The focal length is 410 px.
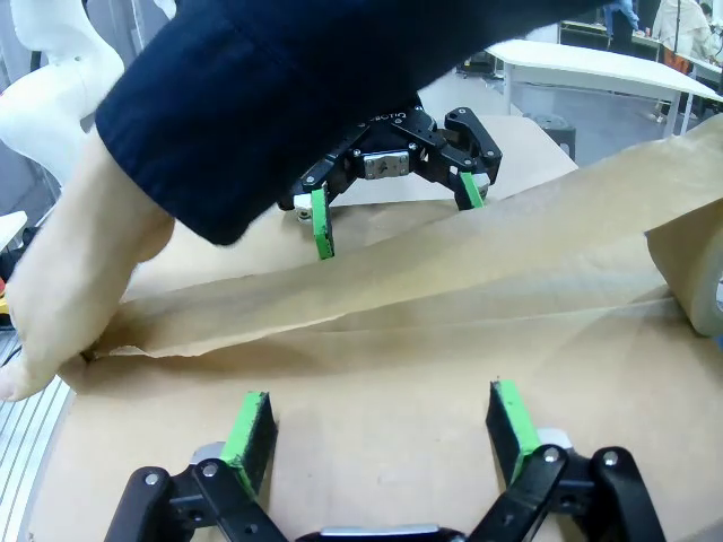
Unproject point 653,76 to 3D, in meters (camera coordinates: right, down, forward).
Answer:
(1.192, -0.835, 1.214)

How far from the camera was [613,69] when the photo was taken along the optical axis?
47.41 inches

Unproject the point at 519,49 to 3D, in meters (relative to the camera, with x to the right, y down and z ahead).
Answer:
(0.621, -0.915, 1.354)

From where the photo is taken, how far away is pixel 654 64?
4.848 ft

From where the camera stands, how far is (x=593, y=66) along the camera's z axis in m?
1.215

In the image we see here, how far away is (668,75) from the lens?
4.271 ft

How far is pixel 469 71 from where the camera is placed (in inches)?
155.41

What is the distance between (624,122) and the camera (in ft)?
10.076

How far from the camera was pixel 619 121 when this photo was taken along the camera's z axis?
308.1 centimetres

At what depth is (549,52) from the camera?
135.7cm

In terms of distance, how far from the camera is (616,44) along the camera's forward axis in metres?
4.004

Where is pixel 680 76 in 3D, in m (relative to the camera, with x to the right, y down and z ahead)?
(1.548, -0.992, 1.363)

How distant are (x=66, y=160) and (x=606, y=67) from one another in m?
1.683
